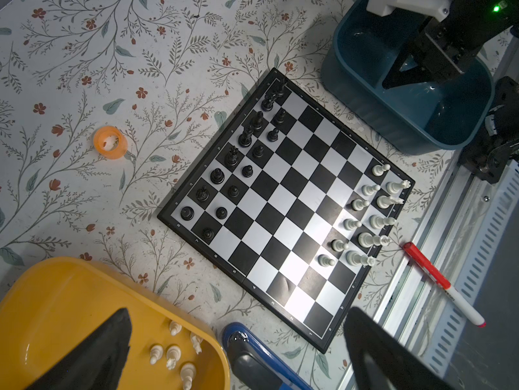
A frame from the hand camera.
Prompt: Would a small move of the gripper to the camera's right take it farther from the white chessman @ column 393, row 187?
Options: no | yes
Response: no

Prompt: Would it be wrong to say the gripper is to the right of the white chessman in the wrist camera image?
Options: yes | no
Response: yes

